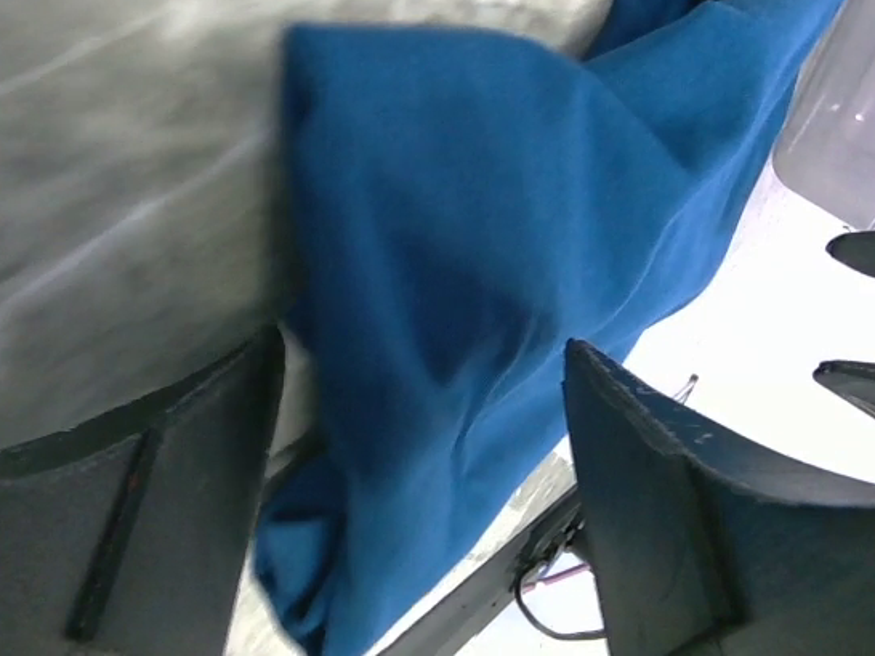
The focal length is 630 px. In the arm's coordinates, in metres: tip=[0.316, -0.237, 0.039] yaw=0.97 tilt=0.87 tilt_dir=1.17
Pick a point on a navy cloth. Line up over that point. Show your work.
Navy cloth: at (505, 199)
Where the gripper would land: (423, 349)
Error right in the picture ≈ 0.023 m
Error up in the picture ≈ 0.032 m
Picture right, in the arm's axes = (cos(yaw), sin(yaw)) = (cos(0.97), sin(0.97)) = (0.565, 0.825)
Picture up, in the arm's axes = (-sin(yaw), cos(yaw)) = (-0.825, 0.565)
Move = error right × picture right + error up × picture up = 0.023 × (0.565, 0.825) + 0.032 × (-0.825, 0.565) = (-0.013, 0.037) m
Goal = tip + move = (0.316, -0.237) + (-0.013, 0.037) = (0.303, -0.200) m
Length of the move = √((-0.013)² + 0.037²) = 0.039 m
Lined up before moving (within 0.02 m)? 0.039 ≥ 0.02, so no
